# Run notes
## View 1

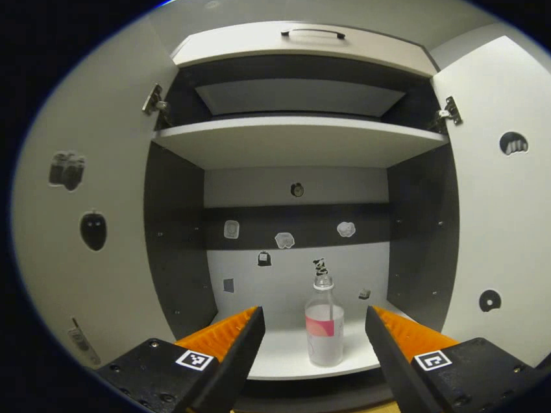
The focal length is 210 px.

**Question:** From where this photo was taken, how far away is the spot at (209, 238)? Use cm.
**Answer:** 51.0cm

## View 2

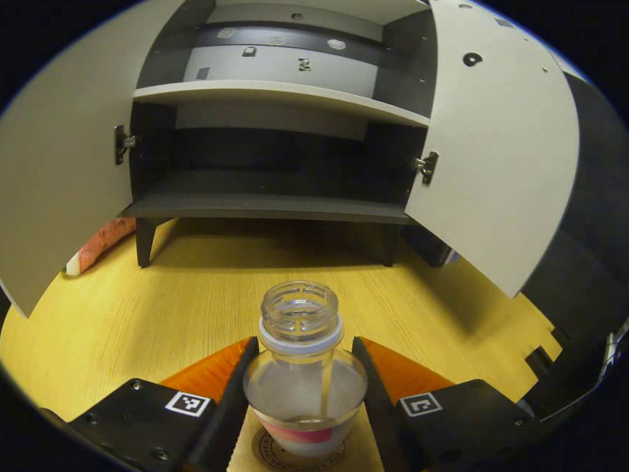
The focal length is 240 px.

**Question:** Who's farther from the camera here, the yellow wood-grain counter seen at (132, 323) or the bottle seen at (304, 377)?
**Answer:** The yellow wood-grain counter

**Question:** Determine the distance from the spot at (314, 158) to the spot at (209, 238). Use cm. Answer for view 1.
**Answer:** 33.9cm

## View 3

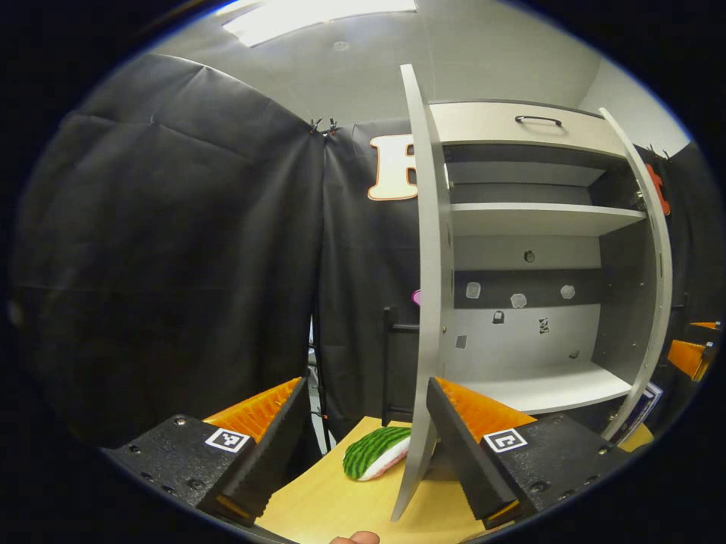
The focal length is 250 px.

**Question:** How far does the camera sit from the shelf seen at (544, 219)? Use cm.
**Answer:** 40.1cm

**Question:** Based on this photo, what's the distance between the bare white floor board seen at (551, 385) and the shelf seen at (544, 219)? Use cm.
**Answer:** 44.2cm

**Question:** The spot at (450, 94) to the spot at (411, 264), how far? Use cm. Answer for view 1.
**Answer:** 40.8cm

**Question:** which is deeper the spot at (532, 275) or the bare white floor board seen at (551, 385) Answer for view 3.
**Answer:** The spot at (532, 275)

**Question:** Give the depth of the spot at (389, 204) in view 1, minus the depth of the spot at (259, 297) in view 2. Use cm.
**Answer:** 16.7cm

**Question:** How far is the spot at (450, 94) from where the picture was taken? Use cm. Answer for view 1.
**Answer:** 20.5cm

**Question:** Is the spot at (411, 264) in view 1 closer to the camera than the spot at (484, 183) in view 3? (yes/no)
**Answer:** Yes

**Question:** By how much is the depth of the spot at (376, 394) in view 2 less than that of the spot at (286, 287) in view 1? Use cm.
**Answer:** 40.8cm

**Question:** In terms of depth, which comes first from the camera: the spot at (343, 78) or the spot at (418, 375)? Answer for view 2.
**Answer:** The spot at (418, 375)

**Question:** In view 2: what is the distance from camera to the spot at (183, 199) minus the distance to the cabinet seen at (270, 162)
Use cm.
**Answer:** -24.0cm

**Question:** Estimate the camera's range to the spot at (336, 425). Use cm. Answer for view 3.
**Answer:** 79.8cm

